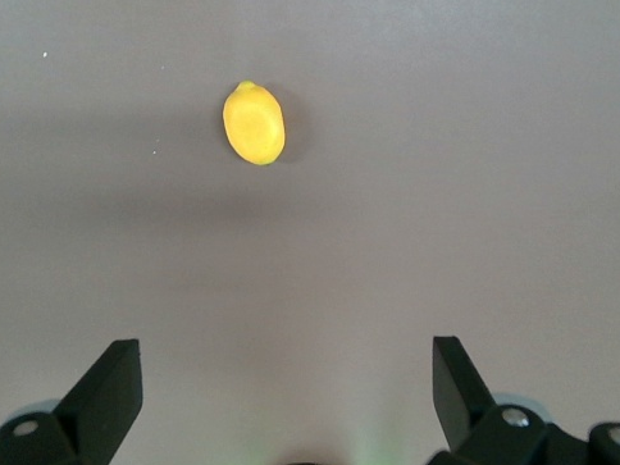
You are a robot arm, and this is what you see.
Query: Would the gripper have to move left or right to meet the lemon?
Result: left
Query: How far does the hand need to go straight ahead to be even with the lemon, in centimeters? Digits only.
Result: 35.5
